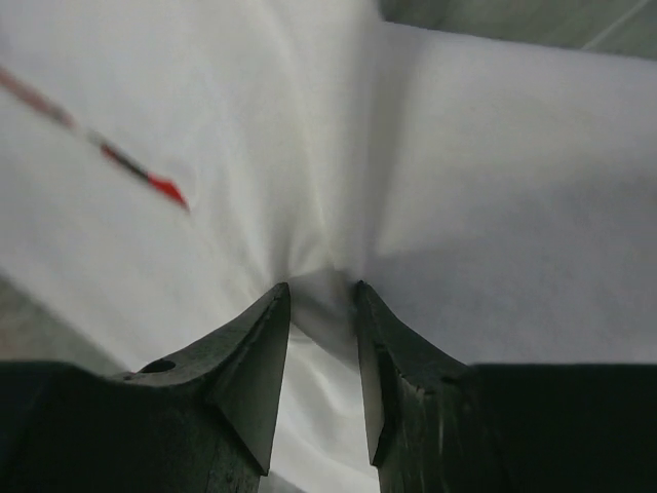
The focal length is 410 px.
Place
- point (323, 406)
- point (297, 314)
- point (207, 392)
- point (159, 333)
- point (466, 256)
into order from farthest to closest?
1. point (159, 333)
2. point (323, 406)
3. point (297, 314)
4. point (466, 256)
5. point (207, 392)

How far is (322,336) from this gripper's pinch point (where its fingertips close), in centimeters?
2.2

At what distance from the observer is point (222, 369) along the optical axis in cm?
7.5

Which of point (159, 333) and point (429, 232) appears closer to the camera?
point (429, 232)

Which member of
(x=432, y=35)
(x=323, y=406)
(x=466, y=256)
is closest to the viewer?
(x=432, y=35)

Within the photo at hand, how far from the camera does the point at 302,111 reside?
12.6 centimetres

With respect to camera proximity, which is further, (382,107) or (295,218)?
(295,218)

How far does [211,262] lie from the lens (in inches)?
6.82

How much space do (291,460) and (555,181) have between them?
0.186 meters

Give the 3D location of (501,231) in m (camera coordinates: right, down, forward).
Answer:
(0.050, -0.004, 0.121)

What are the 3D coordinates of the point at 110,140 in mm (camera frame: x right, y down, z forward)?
(-94, -43, 165)

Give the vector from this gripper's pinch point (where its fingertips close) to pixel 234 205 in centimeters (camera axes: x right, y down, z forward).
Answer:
(-3.3, -3.3, 0.3)

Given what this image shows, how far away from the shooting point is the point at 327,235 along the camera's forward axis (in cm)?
14.0

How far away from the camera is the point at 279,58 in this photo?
0.399 ft

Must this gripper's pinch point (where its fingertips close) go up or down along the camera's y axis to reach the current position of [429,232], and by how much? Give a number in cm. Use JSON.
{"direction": "up", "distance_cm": 2.2}

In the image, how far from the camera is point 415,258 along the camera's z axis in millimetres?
135

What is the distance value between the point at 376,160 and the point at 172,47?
0.080 m

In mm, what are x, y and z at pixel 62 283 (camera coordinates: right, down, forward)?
(-155, 22, 226)

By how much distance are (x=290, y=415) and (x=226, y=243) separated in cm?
8.8

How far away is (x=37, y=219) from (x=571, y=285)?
0.244 meters

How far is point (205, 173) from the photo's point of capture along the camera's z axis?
0.502ft

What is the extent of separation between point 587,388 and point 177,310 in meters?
0.194

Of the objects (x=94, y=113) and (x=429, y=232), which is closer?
(x=429, y=232)

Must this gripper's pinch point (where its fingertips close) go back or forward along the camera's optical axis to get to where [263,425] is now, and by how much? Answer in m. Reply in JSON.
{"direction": "back", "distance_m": 0.043}

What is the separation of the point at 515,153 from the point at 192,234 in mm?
128

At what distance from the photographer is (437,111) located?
11.2cm

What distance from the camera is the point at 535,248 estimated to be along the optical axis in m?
0.119
